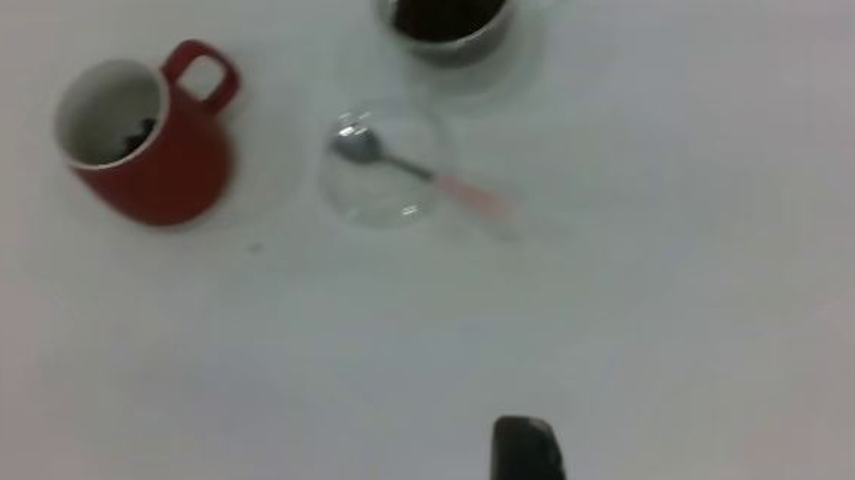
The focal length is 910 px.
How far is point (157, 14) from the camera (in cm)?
68.1
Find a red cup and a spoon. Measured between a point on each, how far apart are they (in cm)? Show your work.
Red cup: pixel (165, 183), depth ≈ 55.9 cm
Spoon: pixel (353, 142), depth ≈ 58.9 cm
Offset across the image ≈ 11.8 cm
Depth offset = 58.9 − 55.9 = 3.0 cm
Distance = √(offset across the image² + depth offset²) = √(11.8² + 3.0²) = 12.2 cm
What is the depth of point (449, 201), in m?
0.56
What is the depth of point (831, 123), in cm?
51.3
